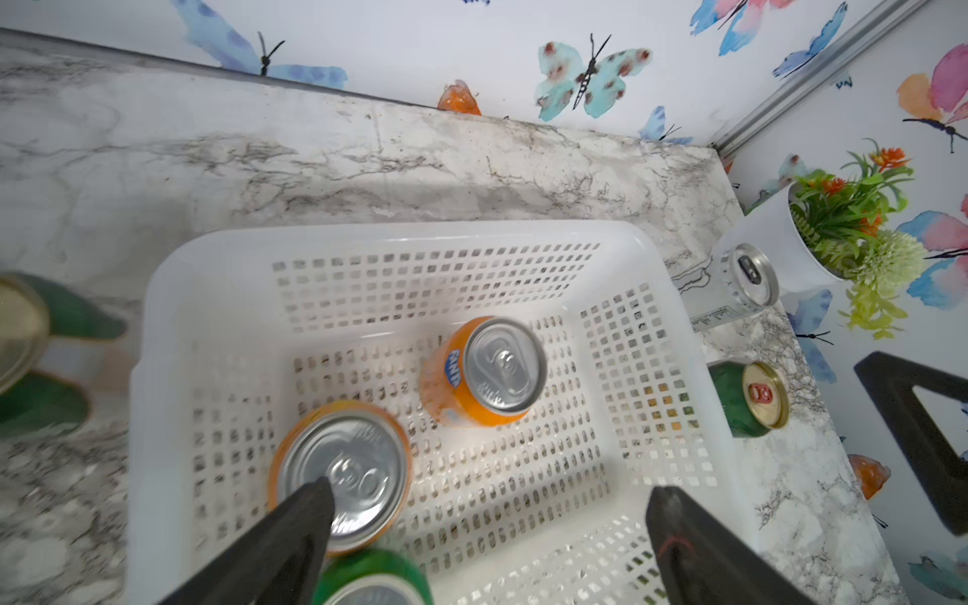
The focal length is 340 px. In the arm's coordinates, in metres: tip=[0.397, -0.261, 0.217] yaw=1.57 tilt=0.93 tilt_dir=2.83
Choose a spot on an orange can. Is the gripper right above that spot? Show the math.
Orange can: pixel (485, 372)
Going straight down, the gripper lands at: (392, 476)
Offset right in the image: about 0.030 m
Offset up in the image: about 0.053 m
Image right, in the arm's axes = (cos(yaw), sin(yaw)) = (cos(1.57), sin(1.57)) = (0.001, 1.000)
Image up, in the arm's axes = (-sin(yaw), cos(yaw)) = (-1.000, 0.001)
Move = offset right * image right + offset up * image up = 0.030 * (0.001, 1.000) + 0.053 * (-1.000, 0.001) = (-0.053, 0.030) m
New position = tip + move = (0.397, -0.261) + (-0.053, 0.030) = (0.344, -0.231) m
Distance to move = sqrt((-0.053)^2 + 0.030^2) = 0.061 m
Lined up (within 0.02 m)? 0.061 >= 0.02, so no
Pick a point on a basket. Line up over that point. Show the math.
Basket: pixel (294, 318)
Going straight down, the gripper lands at: (392, 476)
Offset right in the image: about -0.083 m
Offset up in the image: about 0.095 m
Image right, in the arm's axes = (cos(yaw), sin(yaw)) = (cos(1.57), sin(1.57)) = (0.001, 1.000)
Image up, in the arm's axes = (-sin(yaw), cos(yaw)) = (-1.000, 0.001)
Move = offset right * image right + offset up * image up = -0.083 * (0.001, 1.000) + 0.095 * (-1.000, 0.001) = (-0.095, -0.083) m
New position = tip + move = (0.397, -0.261) + (-0.095, -0.083) = (0.302, -0.344) m
Distance to move = sqrt((-0.095)^2 + (-0.083)^2) = 0.126 m
Lined up before the move (within 0.02 m)? 0.126 >= 0.02, so no
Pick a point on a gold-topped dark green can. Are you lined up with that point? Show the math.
Gold-topped dark green can: pixel (751, 387)
Going straight down, the gripper lands at: (392, 476)
Offset right in the image: about 0.272 m
Offset up in the image: about 0.062 m
Image right, in the arm's axes = (cos(yaw), sin(yaw)) = (cos(1.57), sin(1.57)) = (0.001, 1.000)
Image up, in the arm's axes = (-sin(yaw), cos(yaw)) = (-1.000, 0.001)
Move = offset right * image right + offset up * image up = 0.272 * (0.001, 1.000) + 0.062 * (-1.000, 0.001) = (-0.062, 0.272) m
New position = tip + move = (0.397, -0.261) + (-0.062, 0.272) = (0.335, 0.011) m
Distance to move = sqrt((-0.062)^2 + 0.272^2) = 0.279 m
Lined up (within 0.02 m)? 0.279 >= 0.02, so no
